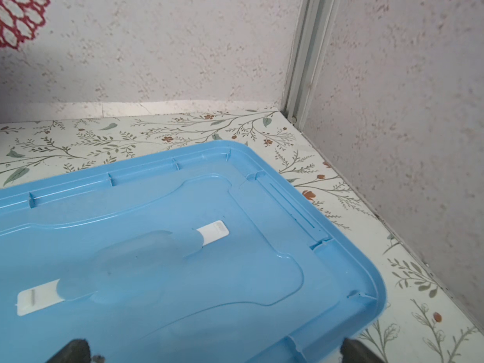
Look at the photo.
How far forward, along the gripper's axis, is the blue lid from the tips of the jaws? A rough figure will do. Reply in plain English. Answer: The gripper's remaining advance to be level with the blue lid is 116mm.
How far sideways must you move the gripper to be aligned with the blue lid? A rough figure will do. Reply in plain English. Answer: The lateral move that lines the hand up with the blue lid is 36mm left.
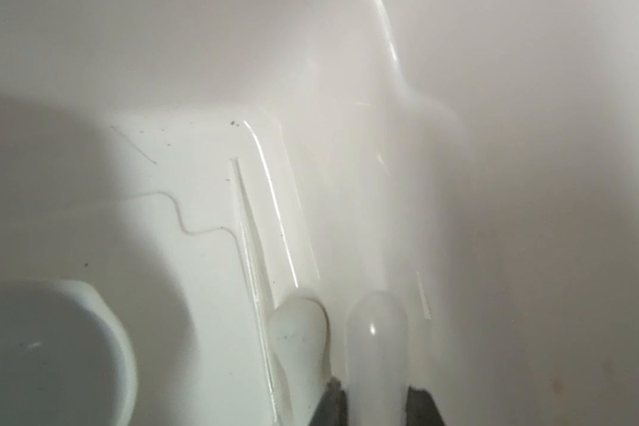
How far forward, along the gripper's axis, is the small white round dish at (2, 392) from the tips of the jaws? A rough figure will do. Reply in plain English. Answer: The gripper's remaining advance to be level with the small white round dish is 33mm.
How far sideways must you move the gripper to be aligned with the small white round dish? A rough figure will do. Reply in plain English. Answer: The lateral move that lines the hand up with the small white round dish is 128mm left.
